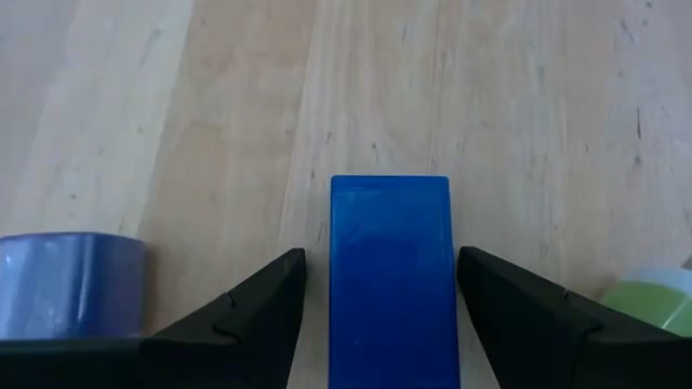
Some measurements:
How far back from the lens is the point at (642, 305) (cm)? Answer in JSON.
Answer: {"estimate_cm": 8.4}
How far back from the lens is the purple cylinder at pixel (69, 283) (cm)? Answer in JSON.
Answer: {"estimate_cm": 8.2}
How far back from the lens is the blue block at pixel (390, 275) (cm)? Answer in JSON.
Answer: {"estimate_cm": 8.9}
How far back from the lens is the point at (543, 224) (cm)? Answer in JSON.
Answer: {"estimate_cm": 10.6}
How far back from the lens is the point at (283, 121) (cm)? Answer in JSON.
Answer: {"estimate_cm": 11.5}
